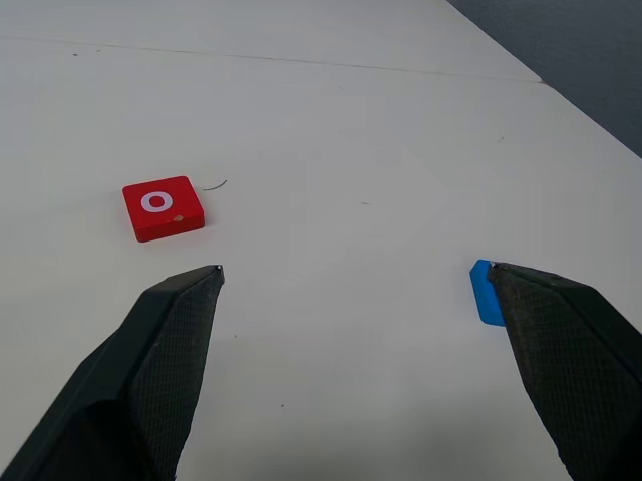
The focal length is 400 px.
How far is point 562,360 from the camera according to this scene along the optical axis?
0.244 feet

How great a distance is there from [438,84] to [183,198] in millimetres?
308

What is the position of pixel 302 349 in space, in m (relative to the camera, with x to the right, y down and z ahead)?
(-0.006, 0.046, 0.167)

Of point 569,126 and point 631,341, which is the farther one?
point 569,126

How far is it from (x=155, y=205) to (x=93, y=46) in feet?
0.696

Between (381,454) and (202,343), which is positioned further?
(381,454)

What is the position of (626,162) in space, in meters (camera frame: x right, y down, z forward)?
(0.286, -0.072, 0.360)

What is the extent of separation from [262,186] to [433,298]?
0.382 ft

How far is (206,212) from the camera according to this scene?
0.213 metres

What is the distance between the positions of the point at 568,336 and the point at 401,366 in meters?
0.104

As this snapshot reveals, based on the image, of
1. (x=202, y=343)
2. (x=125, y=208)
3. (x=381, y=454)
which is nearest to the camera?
(x=202, y=343)

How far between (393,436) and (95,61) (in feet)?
1.083

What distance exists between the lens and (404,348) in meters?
0.178

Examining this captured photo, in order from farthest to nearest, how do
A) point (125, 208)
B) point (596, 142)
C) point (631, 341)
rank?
point (596, 142), point (125, 208), point (631, 341)

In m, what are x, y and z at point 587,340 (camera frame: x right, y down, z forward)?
(0.047, 0.017, 0.068)

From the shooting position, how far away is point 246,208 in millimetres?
221

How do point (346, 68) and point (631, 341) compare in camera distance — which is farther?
point (346, 68)

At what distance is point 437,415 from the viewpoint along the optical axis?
0.492 feet

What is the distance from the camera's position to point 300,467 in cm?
13.1

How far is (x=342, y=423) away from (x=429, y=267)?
0.340 feet

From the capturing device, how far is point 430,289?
207mm

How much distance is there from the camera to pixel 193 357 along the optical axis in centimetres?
8.0

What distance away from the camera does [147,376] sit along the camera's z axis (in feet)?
0.204
